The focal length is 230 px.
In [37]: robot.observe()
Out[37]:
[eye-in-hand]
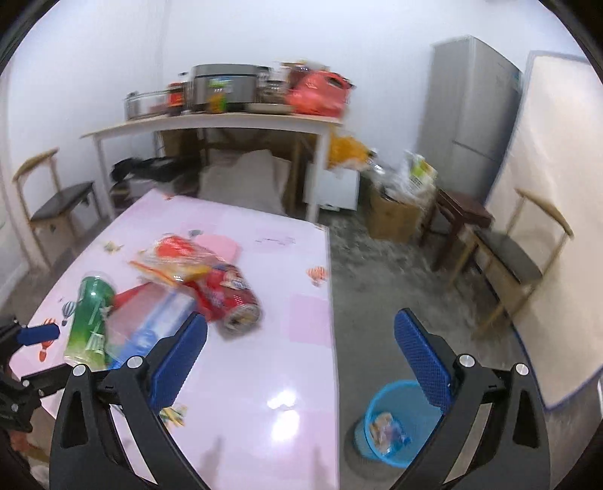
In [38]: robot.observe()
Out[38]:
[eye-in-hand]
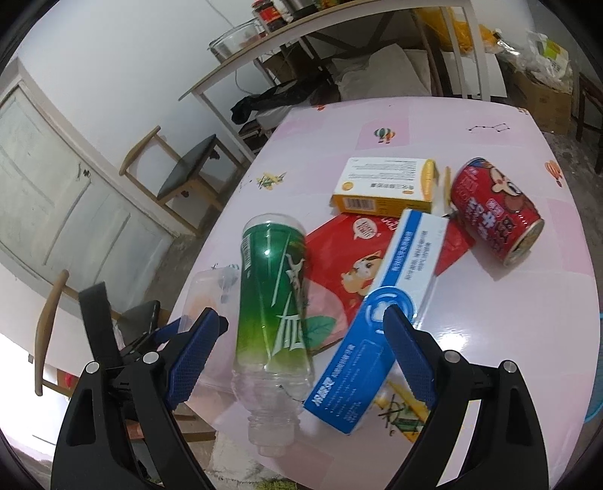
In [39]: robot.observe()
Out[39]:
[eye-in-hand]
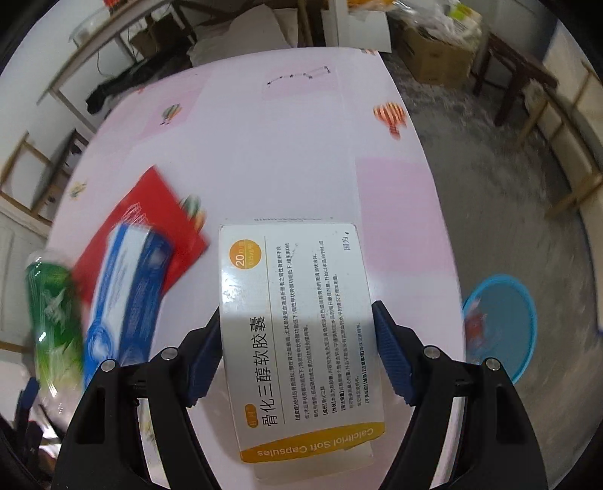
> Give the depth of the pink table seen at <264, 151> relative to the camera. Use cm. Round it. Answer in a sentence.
The pink table seen at <264, 151> lies at roughly 19 cm from the camera.
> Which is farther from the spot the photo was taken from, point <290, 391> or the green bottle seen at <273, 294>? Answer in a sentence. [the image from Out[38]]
Given point <290, 391> and the green bottle seen at <273, 294>, the farther one from the lens is the green bottle seen at <273, 294>.
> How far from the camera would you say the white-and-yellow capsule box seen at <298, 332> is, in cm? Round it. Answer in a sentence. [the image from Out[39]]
The distance from the camera to the white-and-yellow capsule box seen at <298, 332> comes out to 10 cm.
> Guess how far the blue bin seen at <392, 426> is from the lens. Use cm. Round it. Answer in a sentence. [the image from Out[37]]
The scene depth at the blue bin seen at <392, 426> is 53 cm.
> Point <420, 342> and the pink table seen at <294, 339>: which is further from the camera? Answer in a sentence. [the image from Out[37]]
Between point <420, 342> and the pink table seen at <294, 339>, the greater distance from the camera belongs to the pink table seen at <294, 339>.
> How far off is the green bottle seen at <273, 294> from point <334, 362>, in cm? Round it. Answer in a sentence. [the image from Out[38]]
The estimated distance from the green bottle seen at <273, 294> to point <334, 362> is 8 cm.
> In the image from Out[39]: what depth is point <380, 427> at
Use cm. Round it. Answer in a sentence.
The estimated depth of point <380, 427> from the camera is 8 cm.
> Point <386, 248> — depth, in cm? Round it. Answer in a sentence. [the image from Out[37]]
Point <386, 248> lies at roughly 142 cm from the camera.
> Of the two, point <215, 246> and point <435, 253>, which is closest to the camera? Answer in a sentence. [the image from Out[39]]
Of point <215, 246> and point <435, 253>, the shallower in depth is point <435, 253>.
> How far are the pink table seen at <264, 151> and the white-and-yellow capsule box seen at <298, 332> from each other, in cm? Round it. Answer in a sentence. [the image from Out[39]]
The straight-line distance between the pink table seen at <264, 151> and the white-and-yellow capsule box seen at <298, 332> is 16 cm.
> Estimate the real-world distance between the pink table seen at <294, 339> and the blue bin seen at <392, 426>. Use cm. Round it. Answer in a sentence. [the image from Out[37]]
The distance of the pink table seen at <294, 339> from the blue bin seen at <392, 426> is about 56 cm.
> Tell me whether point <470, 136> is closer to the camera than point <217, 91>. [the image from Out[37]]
no
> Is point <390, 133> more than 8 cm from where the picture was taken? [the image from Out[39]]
yes
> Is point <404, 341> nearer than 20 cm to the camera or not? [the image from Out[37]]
yes
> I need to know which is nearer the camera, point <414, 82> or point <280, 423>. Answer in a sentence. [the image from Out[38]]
Depth-wise, of point <414, 82> and point <280, 423>, the nearer is point <280, 423>.
